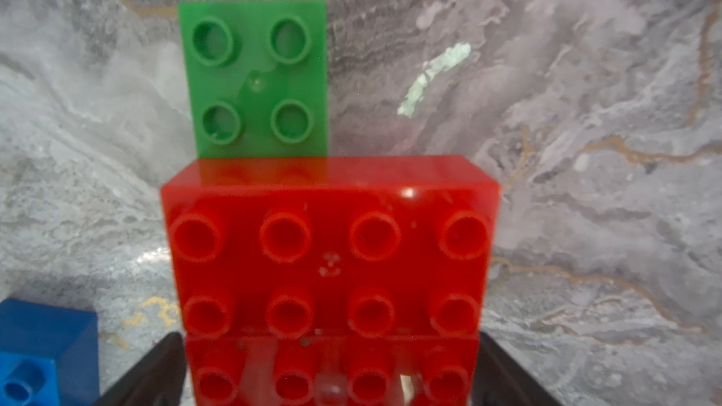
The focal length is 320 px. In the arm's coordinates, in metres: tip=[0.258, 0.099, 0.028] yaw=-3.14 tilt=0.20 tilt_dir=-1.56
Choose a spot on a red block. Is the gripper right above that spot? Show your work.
Red block: pixel (327, 390)
Spot straight below the gripper: (324, 351)
Gap right in the image ≈ 0.001 m
Gap up in the image ≈ 0.010 m, after correcting for the viewing angle (in raw pixels, the point is below the landing spot)
Image right, in the arm's axes = (cos(yaw), sin(yaw)) = (cos(-3.14), sin(-3.14)) = (-1.000, -0.002)
Image up, in the arm's axes = (-sin(yaw), cos(yaw)) = (0.002, -1.000)
Move = gap right × image right + gap up × image up = 0.001 × (-1.000, -0.002) + 0.010 × (0.002, -1.000) = (-0.001, -0.010) m
Goal = tip + move = (0.258, 0.099) + (-0.001, -0.010) = (0.257, 0.089) m
Distance to move = √((-0.001)² + (-0.010)²) = 0.010 m
Lined up (within 0.02 m)? 0.010 < 0.02, so yes
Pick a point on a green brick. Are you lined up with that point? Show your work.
Green brick: pixel (253, 46)
Spot straight below the gripper: (324, 351)
Gap right in the image ≈ -0.016 m
Gap up in the image ≈ 0.079 m
Image right, in the arm's axes = (cos(yaw), sin(yaw)) = (cos(-3.14), sin(-3.14)) = (-1.000, -0.002)
Image up, in the arm's axes = (-sin(yaw), cos(yaw)) = (0.002, -1.000)
Move = gap right × image right + gap up × image up = -0.016 × (-1.000, -0.002) + 0.079 × (0.002, -1.000) = (0.016, -0.079) m
Goal = tip + move = (0.258, 0.099) + (0.016, -0.079) = (0.274, 0.020) m
Distance to move = √(0.016² + (-0.079)²) = 0.081 m
Lined up (within 0.02 m)? 0.081 ≥ 0.02, so no
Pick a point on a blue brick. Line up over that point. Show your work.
Blue brick: pixel (21, 378)
Spot straight below the gripper: (324, 351)
Gap right in the image ≈ -0.090 m
Gap up in the image ≈ -0.008 m
Image right, in the arm's axes = (cos(yaw), sin(yaw)) = (cos(-3.14), sin(-3.14)) = (-1.000, -0.002)
Image up, in the arm's axes = (-sin(yaw), cos(yaw)) = (0.002, -1.000)
Move = gap right × image right + gap up × image up = -0.090 × (-1.000, -0.002) + (-0.008) × (0.002, -1.000) = (0.090, 0.008) m
Goal = tip + move = (0.258, 0.099) + (0.090, 0.008) = (0.348, 0.107) m
Distance to move = √(0.090² + 0.008²) = 0.090 m
Lined up already (within 0.02 m)? 0.090 ≥ 0.02, so no
